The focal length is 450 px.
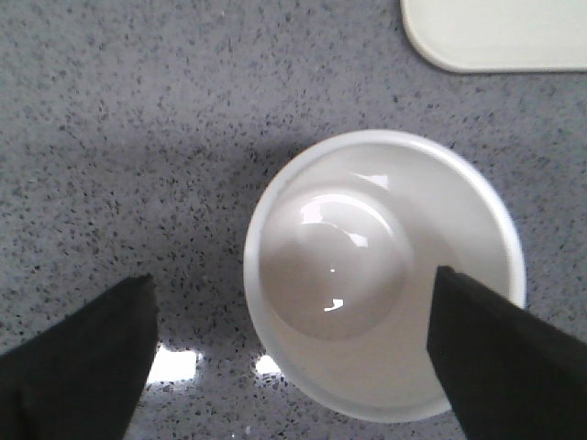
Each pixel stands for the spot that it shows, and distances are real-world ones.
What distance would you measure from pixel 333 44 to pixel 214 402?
0.636ft

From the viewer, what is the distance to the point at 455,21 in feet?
0.85

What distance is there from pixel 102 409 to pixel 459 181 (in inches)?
5.31

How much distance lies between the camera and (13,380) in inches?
2.46

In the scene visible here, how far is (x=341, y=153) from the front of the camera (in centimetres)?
17.0

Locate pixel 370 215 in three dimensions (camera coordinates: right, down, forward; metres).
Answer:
(0.040, 0.008, 0.234)

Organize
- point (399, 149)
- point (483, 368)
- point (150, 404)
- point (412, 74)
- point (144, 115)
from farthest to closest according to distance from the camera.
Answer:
point (412, 74)
point (144, 115)
point (150, 404)
point (399, 149)
point (483, 368)

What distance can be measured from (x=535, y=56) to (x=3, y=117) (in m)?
0.29

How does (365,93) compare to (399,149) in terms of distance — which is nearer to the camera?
(399,149)

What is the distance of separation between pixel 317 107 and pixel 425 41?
0.225 ft

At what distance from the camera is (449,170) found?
16.4 cm

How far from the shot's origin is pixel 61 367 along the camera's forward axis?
69 mm

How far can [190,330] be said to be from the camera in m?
0.22

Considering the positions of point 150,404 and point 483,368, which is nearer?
point 483,368

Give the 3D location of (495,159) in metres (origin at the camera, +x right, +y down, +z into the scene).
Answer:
(0.111, -0.022, 0.250)

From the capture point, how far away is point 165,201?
0.22m

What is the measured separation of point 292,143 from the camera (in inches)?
9.31

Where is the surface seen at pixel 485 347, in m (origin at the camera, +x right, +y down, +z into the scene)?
(0.036, 0.028, 0.086)

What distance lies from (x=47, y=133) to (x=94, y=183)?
3.4 centimetres

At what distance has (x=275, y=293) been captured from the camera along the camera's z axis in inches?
8.77

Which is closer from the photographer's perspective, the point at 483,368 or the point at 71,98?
the point at 483,368

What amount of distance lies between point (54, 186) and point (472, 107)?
0.22m

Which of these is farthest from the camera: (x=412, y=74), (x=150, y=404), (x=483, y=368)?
(x=412, y=74)
